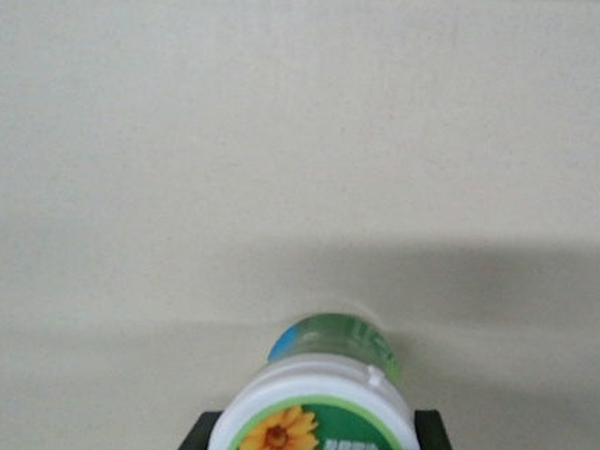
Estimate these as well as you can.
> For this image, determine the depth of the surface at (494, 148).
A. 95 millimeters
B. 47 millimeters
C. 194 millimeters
C.
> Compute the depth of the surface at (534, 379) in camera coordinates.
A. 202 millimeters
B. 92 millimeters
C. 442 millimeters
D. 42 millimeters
A.
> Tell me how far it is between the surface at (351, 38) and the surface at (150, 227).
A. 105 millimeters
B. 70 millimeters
A.
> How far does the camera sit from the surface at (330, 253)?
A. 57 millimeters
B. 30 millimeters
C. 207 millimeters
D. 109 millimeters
C.
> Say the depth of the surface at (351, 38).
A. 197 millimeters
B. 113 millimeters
A.
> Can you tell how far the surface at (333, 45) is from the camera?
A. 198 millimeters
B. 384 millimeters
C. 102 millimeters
A.
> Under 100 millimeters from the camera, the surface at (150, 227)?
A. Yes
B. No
B.
